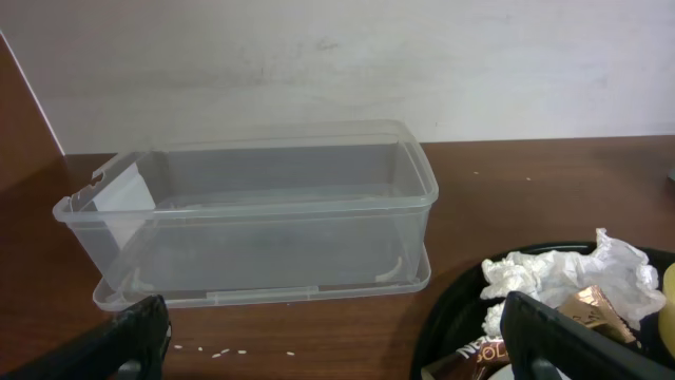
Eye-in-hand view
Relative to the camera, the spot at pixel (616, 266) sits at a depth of 298mm.
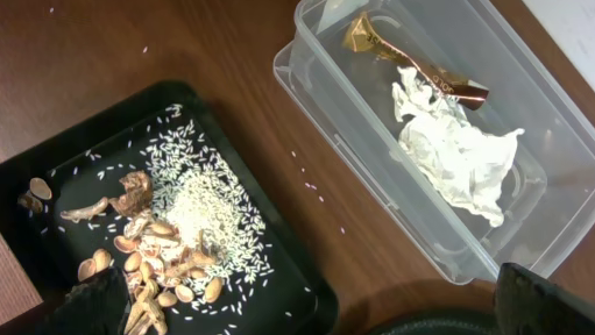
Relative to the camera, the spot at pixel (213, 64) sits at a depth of 403mm.
